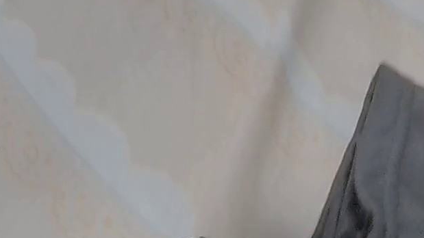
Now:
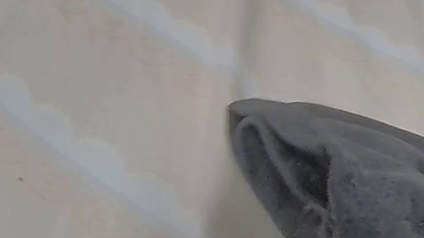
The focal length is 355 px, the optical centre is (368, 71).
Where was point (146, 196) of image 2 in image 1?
[148, 198]
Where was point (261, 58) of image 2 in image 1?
[320, 43]
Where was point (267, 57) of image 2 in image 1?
[334, 46]
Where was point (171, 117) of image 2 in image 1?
[201, 101]
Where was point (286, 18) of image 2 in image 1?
[361, 5]
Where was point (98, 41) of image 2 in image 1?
out of view
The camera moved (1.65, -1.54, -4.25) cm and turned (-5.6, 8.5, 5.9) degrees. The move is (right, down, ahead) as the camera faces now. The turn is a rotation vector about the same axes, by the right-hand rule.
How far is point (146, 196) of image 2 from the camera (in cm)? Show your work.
Match in image 1: (148, 198)
Lens distortion: too large to triangulate
Depth ≈ 13.0 cm
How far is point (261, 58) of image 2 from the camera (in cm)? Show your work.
Match in image 1: (320, 43)
Lens distortion: small
Corrected for the turn = (320, 43) rotated by (5.6, -8.5, -5.9) degrees = (259, 14)
Shift in y = 14 - 58 = -44 px
Pixels from centre = 14 - 71 = -57 px
Depth = (focal length · move down - pixels from centre · move ahead) / shift = (355 · (-1.54) - (-57) · (-4.25)) / (-44) = (-546.7 - 242.25) / (-44) = -788.95 / (-44) = 17.9 cm
